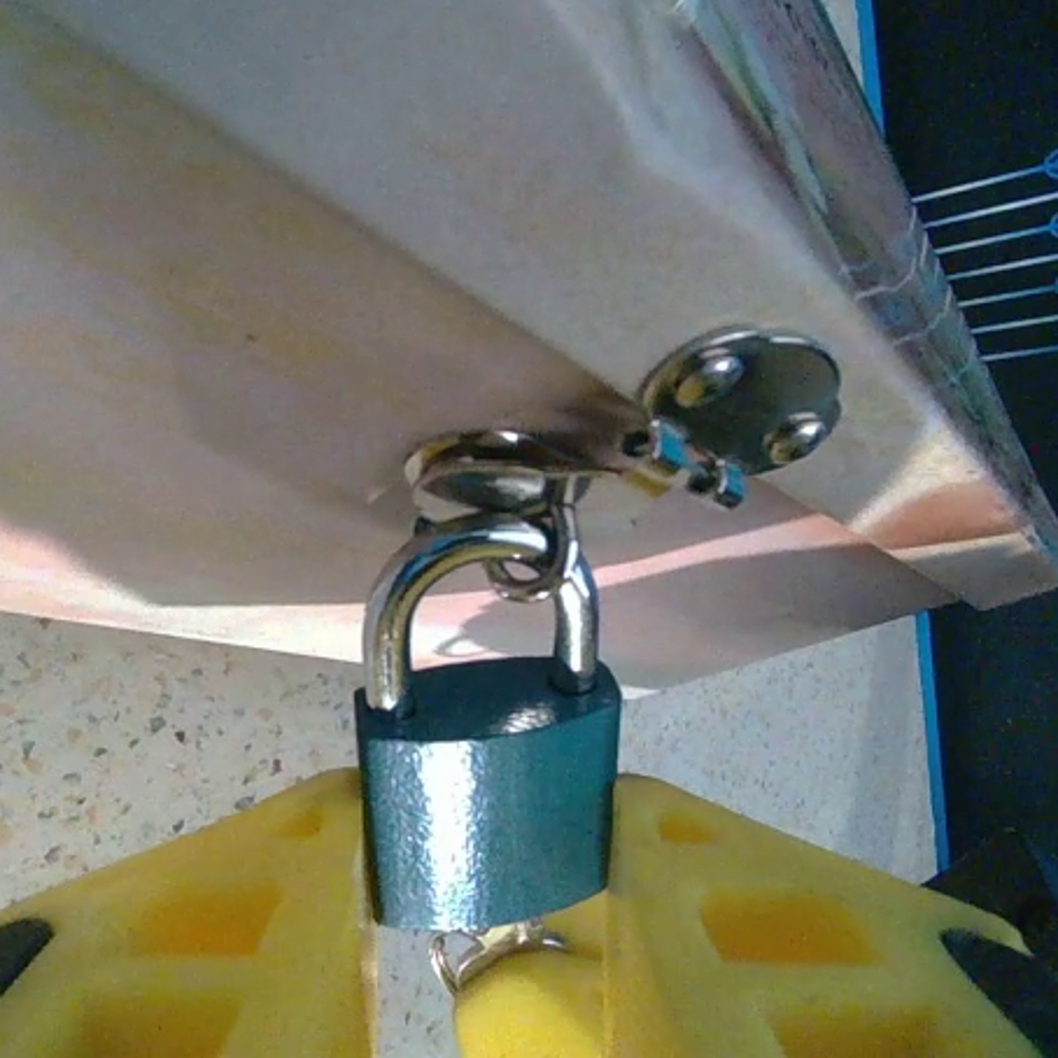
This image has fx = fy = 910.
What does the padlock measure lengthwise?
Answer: Approximately 0.037 meters.
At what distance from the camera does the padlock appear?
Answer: Estimated at 0.079 meters.
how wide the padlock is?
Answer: Something like 0.024 meters.
